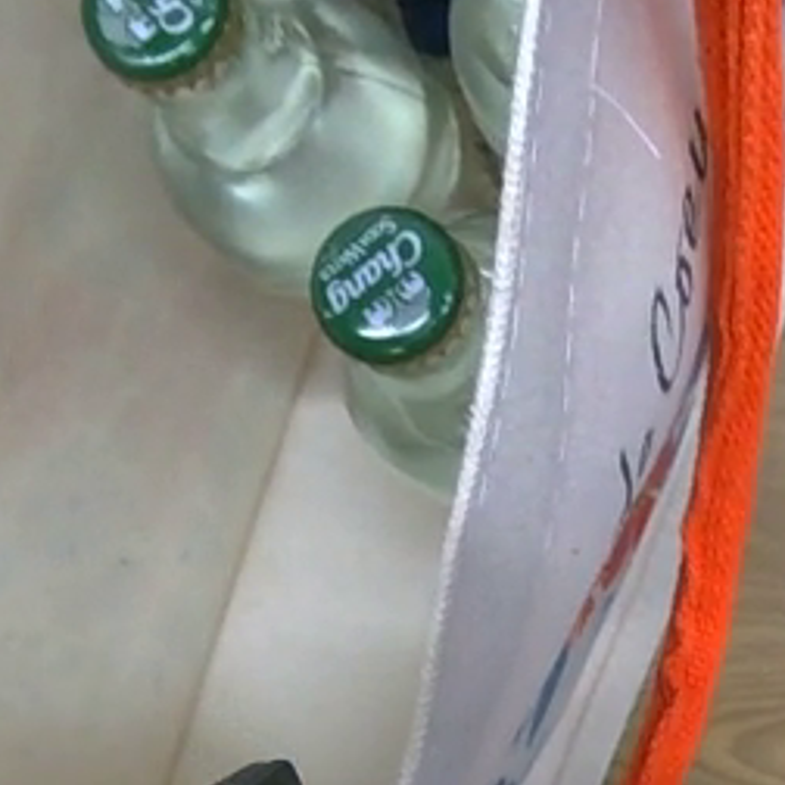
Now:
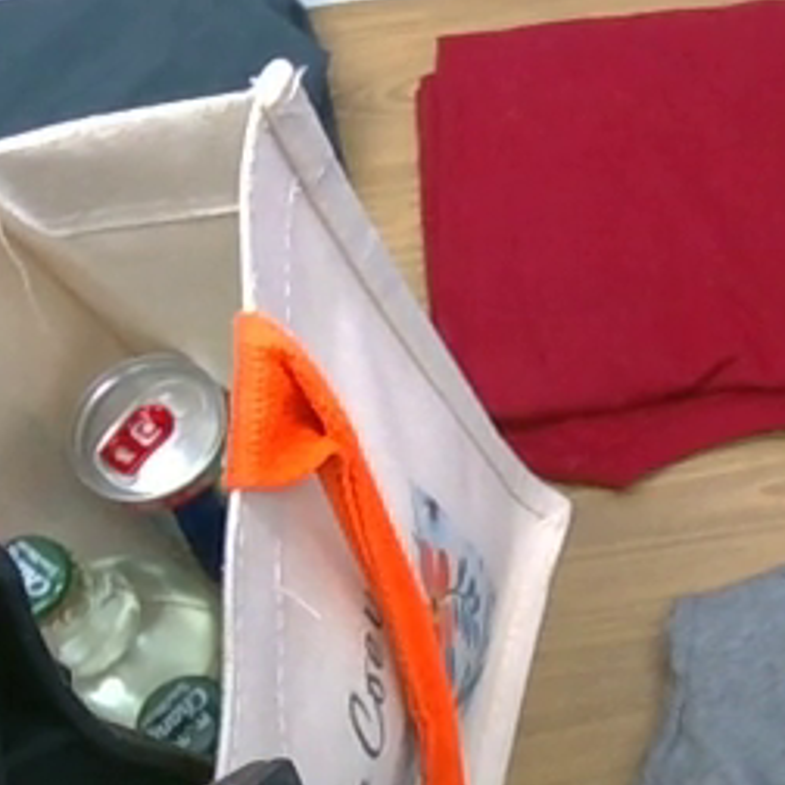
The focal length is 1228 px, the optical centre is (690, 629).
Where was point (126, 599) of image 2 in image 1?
[303, 60]
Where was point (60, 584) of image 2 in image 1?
[210, 19]
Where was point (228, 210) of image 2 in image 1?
out of view
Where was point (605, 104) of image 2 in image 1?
out of view
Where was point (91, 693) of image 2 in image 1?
[247, 195]
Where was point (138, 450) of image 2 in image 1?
out of view
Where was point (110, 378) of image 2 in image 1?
out of view
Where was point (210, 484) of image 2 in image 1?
out of view
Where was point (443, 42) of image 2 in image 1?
out of view
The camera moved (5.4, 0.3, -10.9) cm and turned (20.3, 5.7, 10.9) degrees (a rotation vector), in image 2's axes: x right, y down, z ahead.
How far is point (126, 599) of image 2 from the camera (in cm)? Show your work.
In image 1: (303, 60)
Lens distortion: small
Corrected for the turn = (303, 60) rotated by (-20.3, -5.7, -10.9) degrees = (145, 605)
Shift in x = 145 - 126 = 19 px
Pixels from centre = 145 - 690 = -545 px
Depth = (focal length × move right - pixels from centre × move ahead) / shift = (1228 × 5.4 - (-545) × (-10.9)) / 19 = (6631.2 - 5940.5) / 19 = 690.7 / 19 = 36.4 cm
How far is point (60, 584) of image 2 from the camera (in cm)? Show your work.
In image 1: (210, 19)
Lens distortion: too large to triangulate
Estimated depth ≈ 33.0 cm
